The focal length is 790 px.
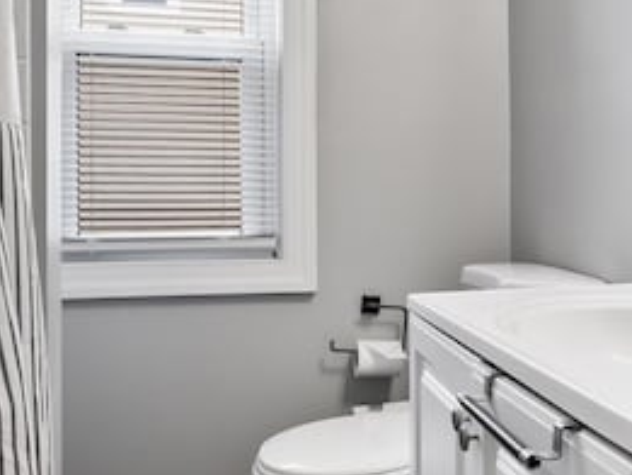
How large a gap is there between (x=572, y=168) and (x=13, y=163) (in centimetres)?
124

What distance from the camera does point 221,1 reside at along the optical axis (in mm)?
2191

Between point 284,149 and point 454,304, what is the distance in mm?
1009

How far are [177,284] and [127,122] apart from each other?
1.46 ft

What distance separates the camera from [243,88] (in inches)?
86.6

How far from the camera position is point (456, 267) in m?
2.22

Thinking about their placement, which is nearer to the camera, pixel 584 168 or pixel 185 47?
pixel 584 168

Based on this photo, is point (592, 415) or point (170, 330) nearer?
point (592, 415)

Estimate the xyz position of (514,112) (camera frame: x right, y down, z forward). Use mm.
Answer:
(576, -362, 2205)

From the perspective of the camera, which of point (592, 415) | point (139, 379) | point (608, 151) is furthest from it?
point (139, 379)

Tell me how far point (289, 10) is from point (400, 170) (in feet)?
1.72

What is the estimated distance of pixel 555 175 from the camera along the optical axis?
1.95 metres

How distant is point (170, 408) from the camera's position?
216 centimetres

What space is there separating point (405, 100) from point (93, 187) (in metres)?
0.85

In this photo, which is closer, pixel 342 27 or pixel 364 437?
pixel 364 437

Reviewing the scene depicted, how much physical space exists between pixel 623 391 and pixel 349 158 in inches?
59.6

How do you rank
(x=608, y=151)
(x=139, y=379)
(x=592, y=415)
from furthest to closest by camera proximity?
(x=139, y=379) → (x=608, y=151) → (x=592, y=415)

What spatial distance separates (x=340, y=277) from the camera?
219 centimetres

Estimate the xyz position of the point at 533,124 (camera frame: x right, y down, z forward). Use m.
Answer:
(0.60, -0.31, 2.07)

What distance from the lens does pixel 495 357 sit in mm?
959

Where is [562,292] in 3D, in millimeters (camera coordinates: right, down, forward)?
(431, 96, 1324)

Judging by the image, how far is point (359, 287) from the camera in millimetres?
2193

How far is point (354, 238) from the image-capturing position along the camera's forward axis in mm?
2184
